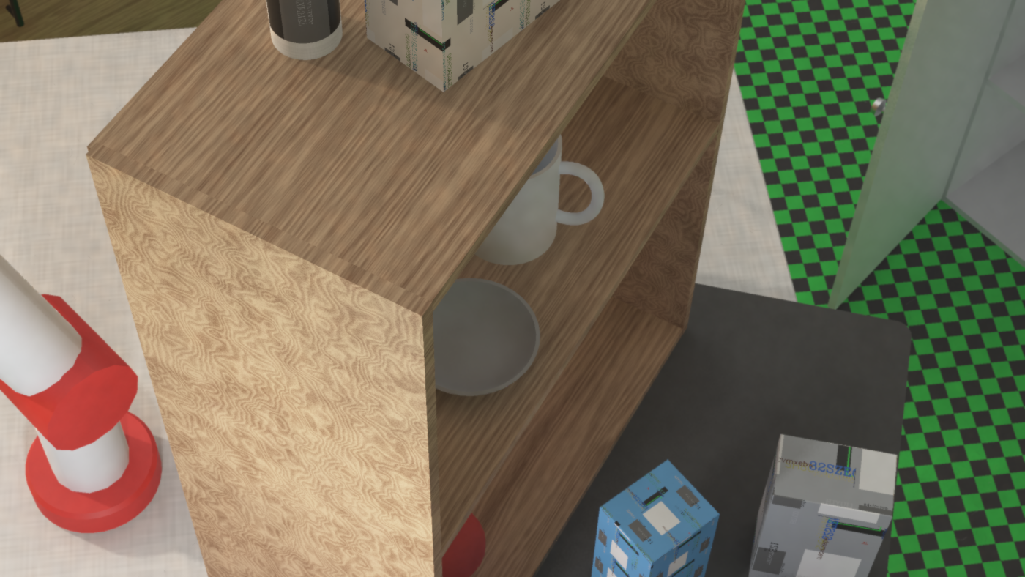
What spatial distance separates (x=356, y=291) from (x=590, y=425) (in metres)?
0.71

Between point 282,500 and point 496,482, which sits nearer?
point 282,500

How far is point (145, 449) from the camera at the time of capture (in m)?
1.61

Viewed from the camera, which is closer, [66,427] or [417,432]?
[417,432]

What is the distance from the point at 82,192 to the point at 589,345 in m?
0.57

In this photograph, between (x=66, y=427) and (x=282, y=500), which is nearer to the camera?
(x=282, y=500)

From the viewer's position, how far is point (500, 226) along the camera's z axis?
1.34 m

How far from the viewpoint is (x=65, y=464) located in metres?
1.54

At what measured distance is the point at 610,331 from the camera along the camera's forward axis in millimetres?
1728

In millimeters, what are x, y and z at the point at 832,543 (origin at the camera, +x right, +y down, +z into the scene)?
(279, 223, 1497)

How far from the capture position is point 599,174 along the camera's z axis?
1.44m

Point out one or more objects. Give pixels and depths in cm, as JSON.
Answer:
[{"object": "bowl", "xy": [482, 337], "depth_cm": 133.8}]

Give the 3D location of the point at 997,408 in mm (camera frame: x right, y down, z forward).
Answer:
(764, 188, 2700)

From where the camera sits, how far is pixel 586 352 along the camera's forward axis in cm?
171.3

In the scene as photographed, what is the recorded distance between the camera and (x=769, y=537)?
1.51 m

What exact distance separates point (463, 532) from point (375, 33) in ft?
1.91

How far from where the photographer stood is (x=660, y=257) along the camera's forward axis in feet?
5.45

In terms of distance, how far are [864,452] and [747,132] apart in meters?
0.53
